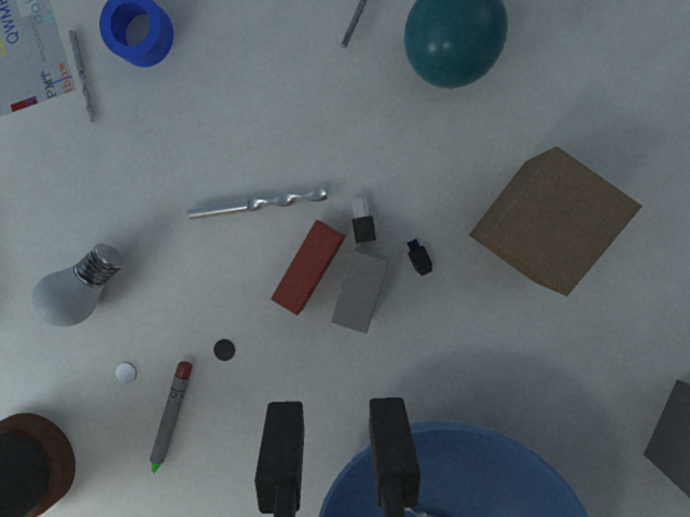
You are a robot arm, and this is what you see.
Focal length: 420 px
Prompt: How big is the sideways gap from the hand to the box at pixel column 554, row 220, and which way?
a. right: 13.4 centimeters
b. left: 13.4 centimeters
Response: a

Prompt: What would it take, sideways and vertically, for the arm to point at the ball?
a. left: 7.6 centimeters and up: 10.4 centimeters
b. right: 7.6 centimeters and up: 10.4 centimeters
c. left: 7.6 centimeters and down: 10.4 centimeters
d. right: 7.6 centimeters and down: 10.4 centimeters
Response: b

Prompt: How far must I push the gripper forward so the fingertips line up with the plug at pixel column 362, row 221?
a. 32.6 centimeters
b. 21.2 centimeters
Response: b

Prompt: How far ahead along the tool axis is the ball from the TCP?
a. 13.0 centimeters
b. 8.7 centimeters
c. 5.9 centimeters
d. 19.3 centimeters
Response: d

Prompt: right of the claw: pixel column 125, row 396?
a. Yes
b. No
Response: b

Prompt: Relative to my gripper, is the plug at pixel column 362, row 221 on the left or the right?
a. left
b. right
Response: b

